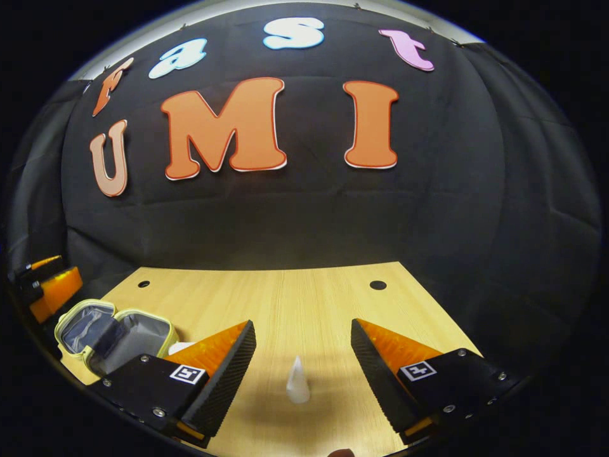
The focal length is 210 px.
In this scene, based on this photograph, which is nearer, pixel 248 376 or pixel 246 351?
pixel 246 351

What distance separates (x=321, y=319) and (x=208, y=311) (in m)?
0.32

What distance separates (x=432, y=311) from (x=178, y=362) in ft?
1.97

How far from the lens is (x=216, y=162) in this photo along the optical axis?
0.52m

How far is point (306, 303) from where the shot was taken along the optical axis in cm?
55.2

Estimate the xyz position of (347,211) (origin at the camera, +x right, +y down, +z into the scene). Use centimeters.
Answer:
(13.4, -6.2, 62.6)

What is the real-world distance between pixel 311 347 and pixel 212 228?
500mm

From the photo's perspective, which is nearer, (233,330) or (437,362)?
(437,362)

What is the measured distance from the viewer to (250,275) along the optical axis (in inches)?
27.47

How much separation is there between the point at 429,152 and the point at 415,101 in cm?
20.3

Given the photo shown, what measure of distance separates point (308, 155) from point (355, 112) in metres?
0.21

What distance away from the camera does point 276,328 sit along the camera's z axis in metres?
0.46

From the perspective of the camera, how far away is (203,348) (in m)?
0.09

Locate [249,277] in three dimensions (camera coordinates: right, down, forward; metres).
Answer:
(-0.194, 0.195, 0.689)

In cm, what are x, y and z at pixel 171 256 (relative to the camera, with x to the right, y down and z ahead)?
(-51.6, 12.1, 66.8)

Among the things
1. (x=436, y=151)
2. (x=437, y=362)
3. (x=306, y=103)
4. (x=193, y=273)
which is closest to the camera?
(x=437, y=362)

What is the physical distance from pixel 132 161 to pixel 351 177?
28.80 inches

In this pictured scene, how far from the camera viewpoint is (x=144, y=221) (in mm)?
584

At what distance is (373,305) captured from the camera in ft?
1.70

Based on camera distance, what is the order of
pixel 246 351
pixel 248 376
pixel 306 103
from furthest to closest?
pixel 306 103, pixel 248 376, pixel 246 351

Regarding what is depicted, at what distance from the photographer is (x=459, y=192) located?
556mm

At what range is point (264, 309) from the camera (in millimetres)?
525

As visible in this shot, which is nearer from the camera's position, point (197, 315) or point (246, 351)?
point (246, 351)
